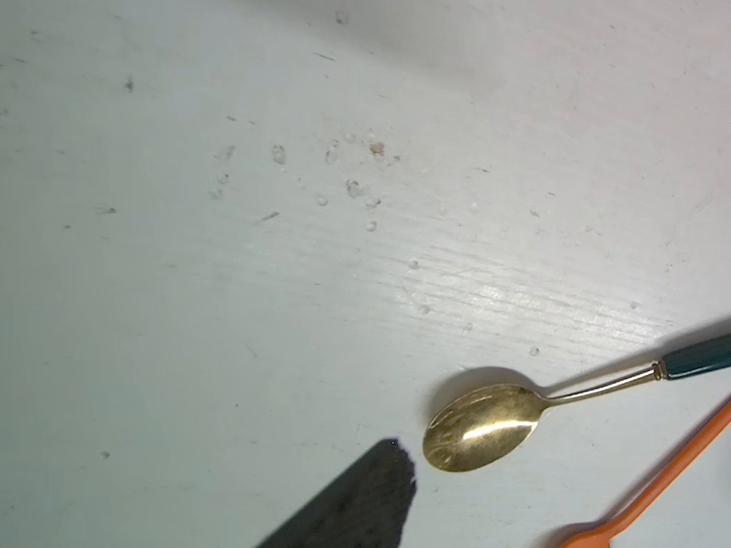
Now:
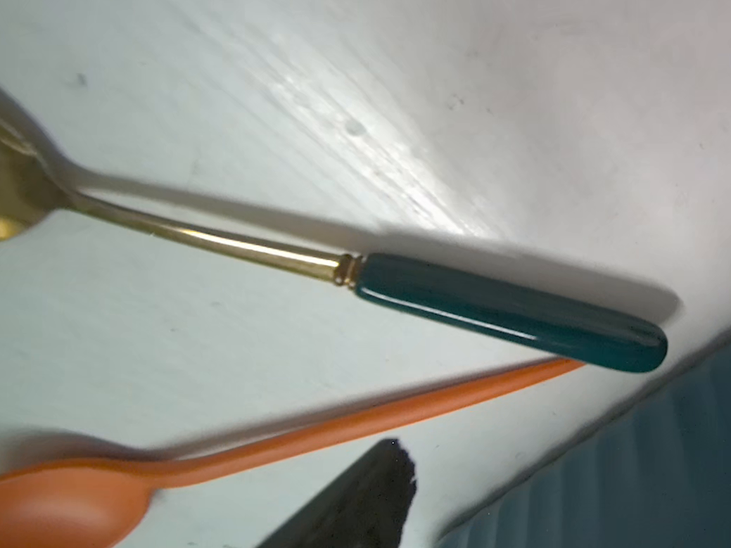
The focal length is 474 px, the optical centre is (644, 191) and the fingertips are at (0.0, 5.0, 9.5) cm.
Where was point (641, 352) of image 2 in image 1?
out of view
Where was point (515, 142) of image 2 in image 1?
[701, 267]
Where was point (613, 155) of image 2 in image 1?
out of view
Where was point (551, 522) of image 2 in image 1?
out of view
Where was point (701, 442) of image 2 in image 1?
out of view
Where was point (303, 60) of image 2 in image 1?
[606, 291]
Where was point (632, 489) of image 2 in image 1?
out of view
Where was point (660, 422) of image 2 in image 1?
out of view
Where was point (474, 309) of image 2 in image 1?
[722, 356]
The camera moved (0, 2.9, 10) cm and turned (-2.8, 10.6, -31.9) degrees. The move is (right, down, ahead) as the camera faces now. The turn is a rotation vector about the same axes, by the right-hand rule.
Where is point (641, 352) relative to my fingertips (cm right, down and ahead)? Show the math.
In image 1: out of view, so can't triangulate
Estimated depth ≈ 13.6 cm
Right of the camera ≈ -0.1 cm
Down from the camera ≈ 4.3 cm
Offset = (right, down, depth) - fingertips = (-0.1, 4.3, 13.6) - (0.0, 5.0, 9.5) = (-0.1, -0.7, 4.1) cm
Would closing now pinch that exact spot? no
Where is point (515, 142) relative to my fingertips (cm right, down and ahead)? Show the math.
In image 1: (701, 267)
Lens distortion: small, but non-square pixels can throw off triangulation
Estimated depth ≈ 10.7 cm
Right of the camera = (x - centre x) × depth / focal length = (515 - 644) × 10.7 / 474 = -2.9 cm
Down from the camera = (y - centre y) × depth / focal length = (142 - 191) × 10.7 / 474 = -1.1 cm
Offset = (right, down, depth) - fingertips = (-2.9, -1.1, 10.7) - (0.0, 5.0, 9.5) = (-2.9, -6.1, 1.2) cm
Would closing now pinch that exact spot? no
